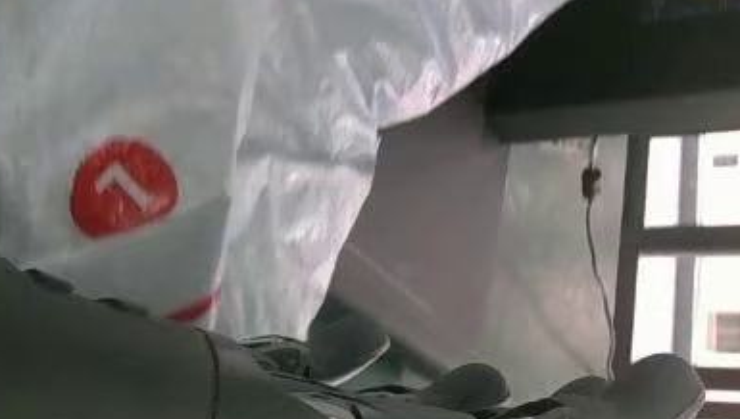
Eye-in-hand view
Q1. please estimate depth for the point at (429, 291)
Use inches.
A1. 17.1

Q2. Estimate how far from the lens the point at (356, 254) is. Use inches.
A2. 14.7

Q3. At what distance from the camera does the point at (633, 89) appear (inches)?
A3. 17.7

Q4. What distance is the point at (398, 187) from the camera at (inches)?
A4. 16.0

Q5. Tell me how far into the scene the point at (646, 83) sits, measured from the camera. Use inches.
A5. 17.6

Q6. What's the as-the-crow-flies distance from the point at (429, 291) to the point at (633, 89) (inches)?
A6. 6.3

